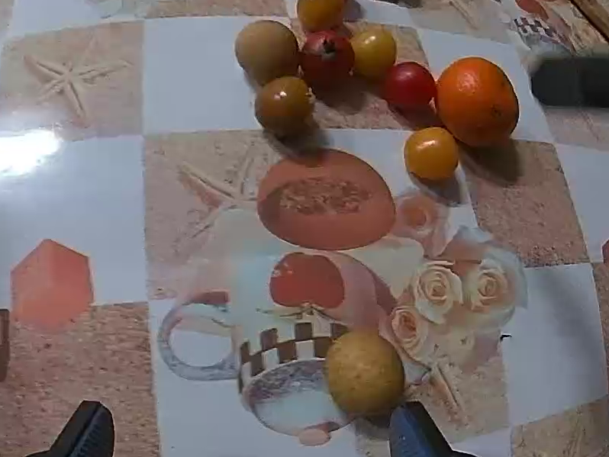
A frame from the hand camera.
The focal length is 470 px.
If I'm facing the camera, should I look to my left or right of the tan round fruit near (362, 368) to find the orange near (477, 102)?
left
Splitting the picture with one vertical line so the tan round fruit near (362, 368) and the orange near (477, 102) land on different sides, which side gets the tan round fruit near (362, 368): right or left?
left
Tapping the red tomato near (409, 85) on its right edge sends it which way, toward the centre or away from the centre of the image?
toward the centre
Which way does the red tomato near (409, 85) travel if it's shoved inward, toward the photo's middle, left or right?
left
